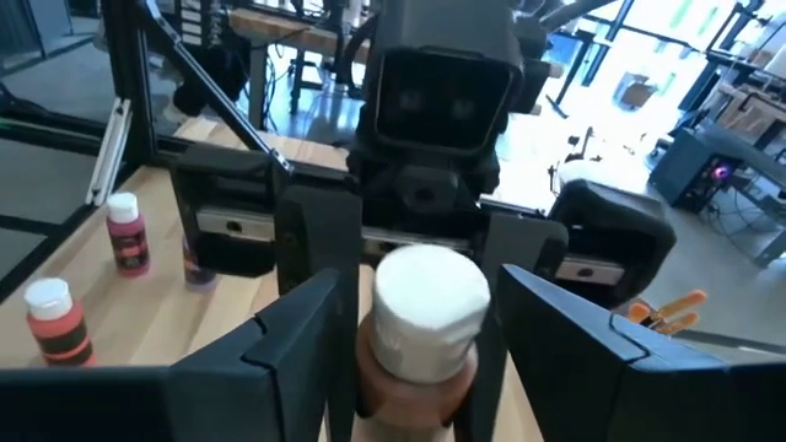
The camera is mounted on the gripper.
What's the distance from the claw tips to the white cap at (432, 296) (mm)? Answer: 19
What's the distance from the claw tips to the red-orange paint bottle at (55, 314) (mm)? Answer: 350
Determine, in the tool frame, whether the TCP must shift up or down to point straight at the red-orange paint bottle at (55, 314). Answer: down
